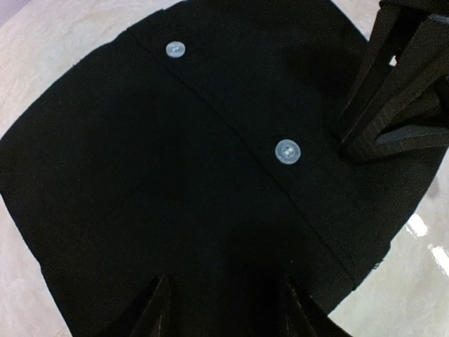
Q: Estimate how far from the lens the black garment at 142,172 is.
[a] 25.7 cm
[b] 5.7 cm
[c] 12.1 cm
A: c
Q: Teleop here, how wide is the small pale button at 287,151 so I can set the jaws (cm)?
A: 1.4 cm
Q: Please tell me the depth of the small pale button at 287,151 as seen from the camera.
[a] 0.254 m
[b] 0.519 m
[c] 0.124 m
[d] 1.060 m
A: c
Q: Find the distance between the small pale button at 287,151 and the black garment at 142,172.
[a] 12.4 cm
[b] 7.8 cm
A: b
